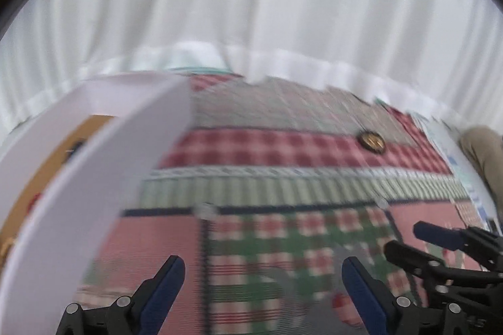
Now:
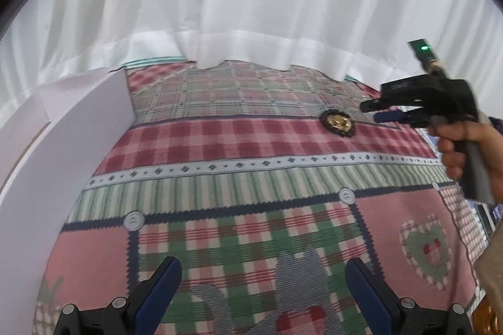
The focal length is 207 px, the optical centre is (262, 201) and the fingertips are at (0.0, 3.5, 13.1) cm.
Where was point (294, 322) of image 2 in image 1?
[346, 300]
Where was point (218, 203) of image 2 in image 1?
[282, 201]
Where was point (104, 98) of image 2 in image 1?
[173, 98]
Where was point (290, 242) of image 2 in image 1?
[341, 236]
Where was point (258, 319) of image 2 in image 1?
[319, 297]
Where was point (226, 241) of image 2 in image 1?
[290, 233]
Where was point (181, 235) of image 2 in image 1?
[251, 225]
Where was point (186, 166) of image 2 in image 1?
[250, 169]
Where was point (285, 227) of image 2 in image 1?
[336, 224]
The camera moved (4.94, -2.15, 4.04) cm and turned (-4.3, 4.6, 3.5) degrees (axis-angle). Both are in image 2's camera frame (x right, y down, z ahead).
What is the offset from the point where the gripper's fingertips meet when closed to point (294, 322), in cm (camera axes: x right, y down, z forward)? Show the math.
Match in image 1: (346, 300)
Lens distortion: noticeable, but triangulation still works here
Without the rotation = (346, 300) rotated by (4.3, -4.6, -3.5) degrees = (330, 275)
Disparity in y = 275 - 322 = -47 px
Pixels from centre = 275 - 201 = 74 px
Depth = (focal length × move down - pixels from centre × move ahead) / disparity = (207 × (-2.15) - 74 × 4.04) / (-47) = (-445.05 - 298.96) / (-47) = -744.01 / (-47) = 15.8 cm
Right of the camera ≈ 2.9 cm
Down from the camera ≈ 10.7 cm
From the fingertips = (right, down, depth) - fingertips = (2.9, 10.7, 15.8) - (0.0, 3.5, 13.1) = (2.9, 7.2, 2.7) cm
Between the fingers? no
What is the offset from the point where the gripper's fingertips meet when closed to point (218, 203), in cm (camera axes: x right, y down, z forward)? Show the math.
Match in image 1: (282, 201)
Lens distortion: small
Without the rotation = (282, 201) rotated by (4.3, -4.6, -3.5) degrees = (265, 185)
Disparity in x = 265 - 218 = 47 px
Pixels from centre = 265 - 262 = 3 px
Depth = (focal length × move right - pixels from centre × move ahead) / disparity = (207 × 4.94 - 3 × 4.04) / 47 = (1022.58 - 12.12) / 47 = 1010.46 / 47 = 21.5 cm
Right of the camera = (x - centre x) × depth / focal length = (218 - 262) × 21.5 / 207 = -4.6 cm
Down from the camera = (y - centre y) × depth / focal length = (203 - 201) × 21.5 / 207 = 0.2 cm
From the fingertips = (right, down, depth) - fingertips = (-4.6, 0.2, 21.5) - (0.0, 3.5, 13.1) = (-4.6, -3.3, 8.4) cm
Between the fingers? no
